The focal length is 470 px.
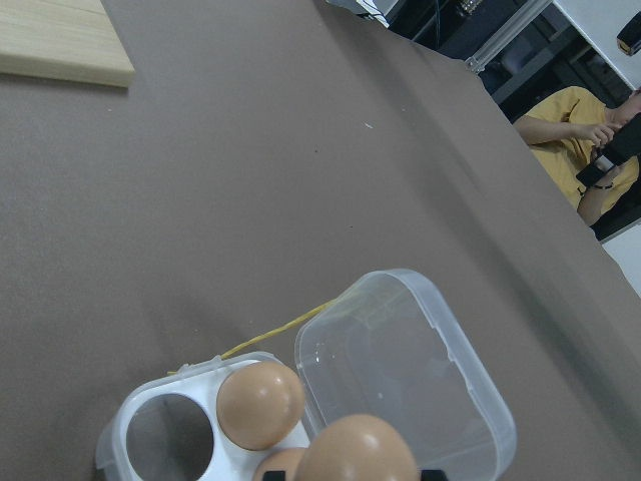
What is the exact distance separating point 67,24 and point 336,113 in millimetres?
306

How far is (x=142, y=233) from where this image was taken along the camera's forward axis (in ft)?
0.99

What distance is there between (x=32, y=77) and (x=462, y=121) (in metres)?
0.73

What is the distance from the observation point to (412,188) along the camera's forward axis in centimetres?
58.1

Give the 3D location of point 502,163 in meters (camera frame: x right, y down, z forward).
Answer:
(0.342, -0.150, 0.879)

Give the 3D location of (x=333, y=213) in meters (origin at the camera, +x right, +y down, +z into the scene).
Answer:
(0.011, -0.028, 0.444)

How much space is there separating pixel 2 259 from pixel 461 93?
3.042ft

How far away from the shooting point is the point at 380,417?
0.776 feet

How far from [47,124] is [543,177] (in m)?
0.97

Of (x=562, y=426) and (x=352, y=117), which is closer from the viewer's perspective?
(x=562, y=426)

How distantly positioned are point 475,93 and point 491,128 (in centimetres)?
13.4

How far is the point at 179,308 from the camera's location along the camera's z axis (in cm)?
28.7

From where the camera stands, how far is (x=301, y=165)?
45.8 centimetres

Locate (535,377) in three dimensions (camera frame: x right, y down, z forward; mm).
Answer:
(234, 146, 507)

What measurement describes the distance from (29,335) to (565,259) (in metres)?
0.80

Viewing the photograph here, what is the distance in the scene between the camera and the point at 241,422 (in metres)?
0.22

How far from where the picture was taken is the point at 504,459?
0.600 ft

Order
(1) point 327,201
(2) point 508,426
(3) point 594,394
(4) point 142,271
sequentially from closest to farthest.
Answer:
(2) point 508,426 < (4) point 142,271 < (1) point 327,201 < (3) point 594,394

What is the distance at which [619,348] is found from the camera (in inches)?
28.20

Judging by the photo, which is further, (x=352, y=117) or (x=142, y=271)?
(x=352, y=117)

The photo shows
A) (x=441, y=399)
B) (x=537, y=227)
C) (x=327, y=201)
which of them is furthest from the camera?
(x=537, y=227)

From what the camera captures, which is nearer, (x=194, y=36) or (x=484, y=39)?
(x=194, y=36)

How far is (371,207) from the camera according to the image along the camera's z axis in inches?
19.42
